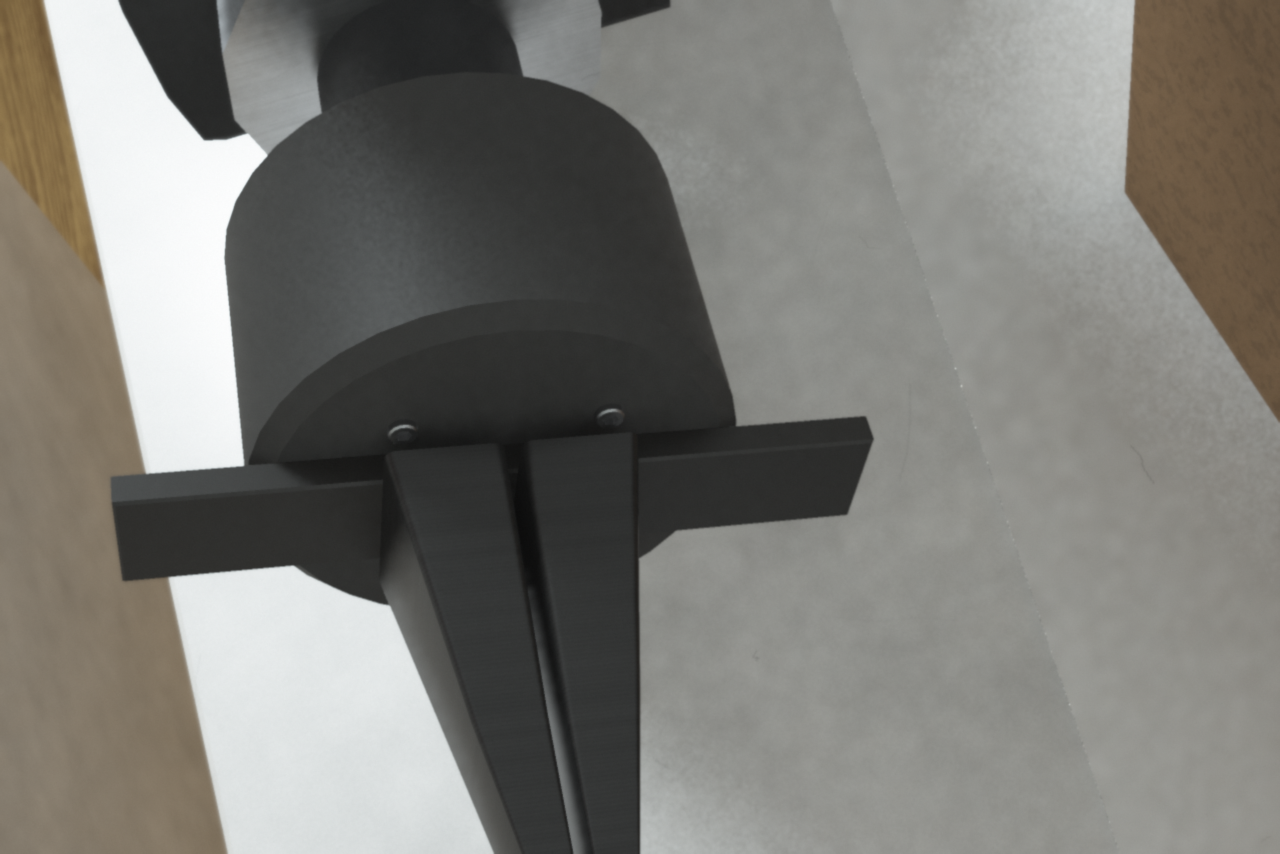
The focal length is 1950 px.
Can you see whether the spot at pixel (720, 414) or the spot at pixel (1102, 60) is farther from the camera? The spot at pixel (1102, 60)
Can you see whether the spot at pixel (281, 326) or the spot at pixel (1155, 40) is farther from the camera? The spot at pixel (1155, 40)
Can you see whether the spot at pixel (357, 547) or the spot at pixel (163, 200) is farther from the camera? The spot at pixel (163, 200)
